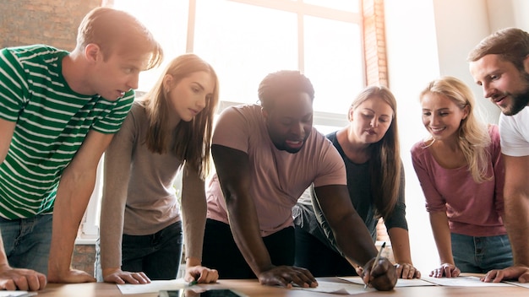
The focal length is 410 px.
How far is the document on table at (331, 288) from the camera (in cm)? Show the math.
Endpoints: (295, 287), (366, 292)
True size: about 16.8 cm
Size in the image = sqrt((366 - 295)^2 + (292 - 287)^2) = 71 px
Depth = focal length * true size / size in the image = 410 * 16.8 / 71 = 97.0 cm
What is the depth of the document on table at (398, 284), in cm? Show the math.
Endpoints: (344, 280), (434, 283)
True size: about 25.3 cm
Size in the image = sqrt((434 - 344)^2 + (283 - 280)^2) = 90 px
Depth = focal length * true size / size in the image = 410 * 25.3 / 90 = 115.3 cm
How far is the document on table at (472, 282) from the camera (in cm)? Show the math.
Endpoints: (421, 278), (512, 285)
True size: about 26.3 cm
Size in the image = sqrt((512 - 421)^2 + (285 - 278)^2) = 91 px
Depth = focal length * true size / size in the image = 410 * 26.3 / 91 = 118.5 cm
